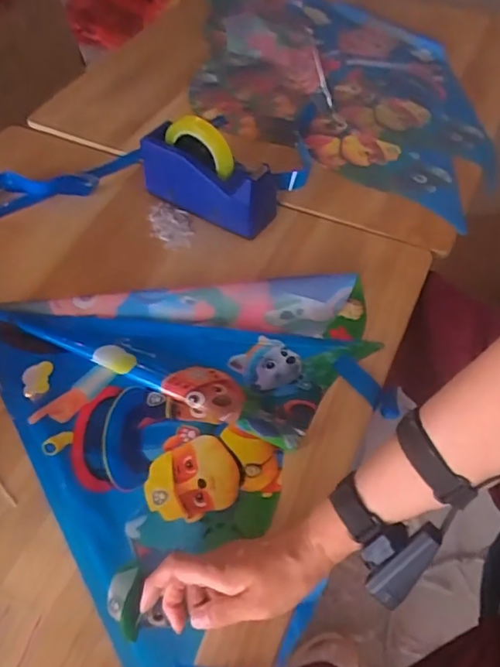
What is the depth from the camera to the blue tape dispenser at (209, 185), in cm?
77.8
